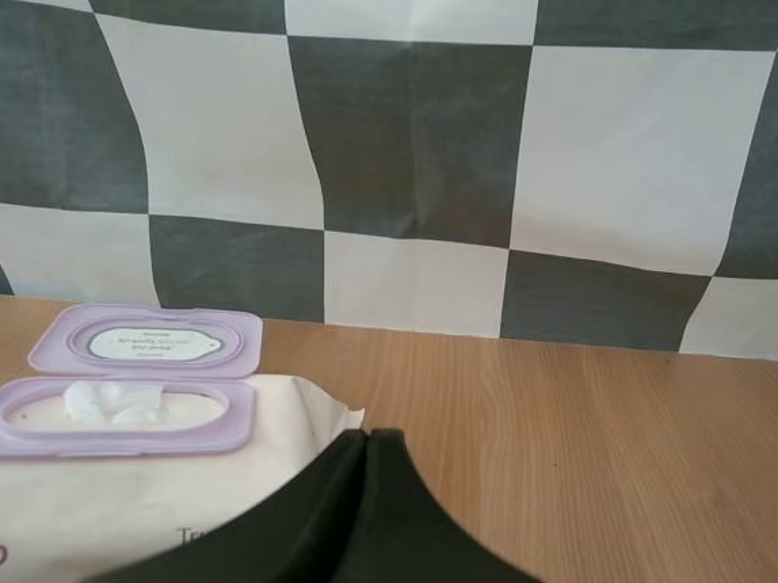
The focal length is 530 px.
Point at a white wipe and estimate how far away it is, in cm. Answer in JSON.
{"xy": [109, 401], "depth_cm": 24.0}
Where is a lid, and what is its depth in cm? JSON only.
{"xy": [94, 339], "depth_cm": 28.3}
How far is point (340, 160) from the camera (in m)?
0.398
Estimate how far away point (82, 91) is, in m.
0.397
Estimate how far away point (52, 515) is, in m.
0.198
